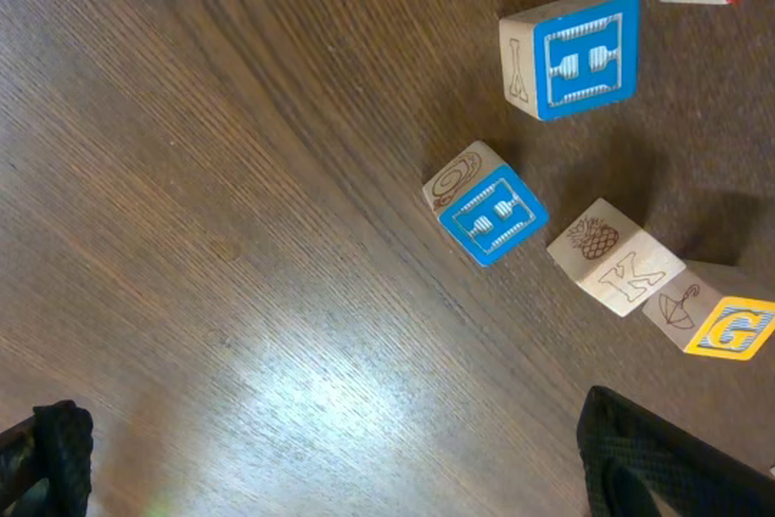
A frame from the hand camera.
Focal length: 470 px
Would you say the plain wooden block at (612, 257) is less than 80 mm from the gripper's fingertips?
no
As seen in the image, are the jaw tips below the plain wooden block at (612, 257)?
yes
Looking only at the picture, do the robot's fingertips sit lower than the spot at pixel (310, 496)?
no
